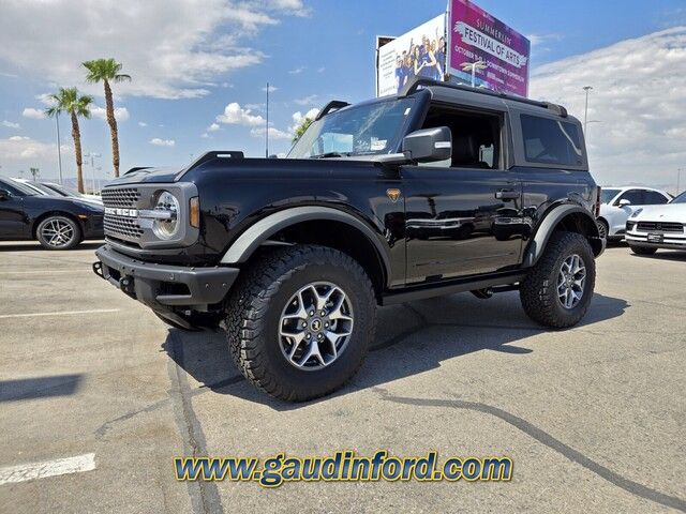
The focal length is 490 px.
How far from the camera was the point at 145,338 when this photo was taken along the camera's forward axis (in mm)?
3953

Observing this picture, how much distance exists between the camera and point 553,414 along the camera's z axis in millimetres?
2672

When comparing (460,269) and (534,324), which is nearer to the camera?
(460,269)

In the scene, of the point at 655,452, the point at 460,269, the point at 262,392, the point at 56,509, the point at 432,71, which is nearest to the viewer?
the point at 56,509

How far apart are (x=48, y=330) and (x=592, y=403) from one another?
412 centimetres

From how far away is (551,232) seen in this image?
4.21m

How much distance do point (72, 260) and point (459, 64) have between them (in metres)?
24.3

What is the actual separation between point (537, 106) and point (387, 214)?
7.50ft

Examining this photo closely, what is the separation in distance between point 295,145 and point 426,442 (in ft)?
9.67

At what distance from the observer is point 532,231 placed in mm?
4105

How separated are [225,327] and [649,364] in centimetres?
300

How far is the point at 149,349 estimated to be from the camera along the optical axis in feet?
12.1

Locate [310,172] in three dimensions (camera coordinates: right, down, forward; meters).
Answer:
(-0.19, -0.49, 2.85)

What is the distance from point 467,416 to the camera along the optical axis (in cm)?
265

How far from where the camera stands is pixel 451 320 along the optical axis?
466 cm

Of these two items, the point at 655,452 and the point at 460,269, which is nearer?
the point at 655,452

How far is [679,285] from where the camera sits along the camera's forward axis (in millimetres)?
6867

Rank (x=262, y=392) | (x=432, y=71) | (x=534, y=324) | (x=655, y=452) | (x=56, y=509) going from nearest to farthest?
1. (x=56, y=509)
2. (x=655, y=452)
3. (x=262, y=392)
4. (x=534, y=324)
5. (x=432, y=71)

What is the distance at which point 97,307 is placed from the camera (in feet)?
16.1

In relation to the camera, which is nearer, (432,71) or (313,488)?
(313,488)

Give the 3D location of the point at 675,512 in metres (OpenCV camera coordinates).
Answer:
(1.28, 0.98, 1.87)

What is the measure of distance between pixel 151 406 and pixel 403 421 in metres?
1.39

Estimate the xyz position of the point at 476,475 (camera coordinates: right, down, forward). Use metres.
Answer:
(0.58, 0.95, 2.12)
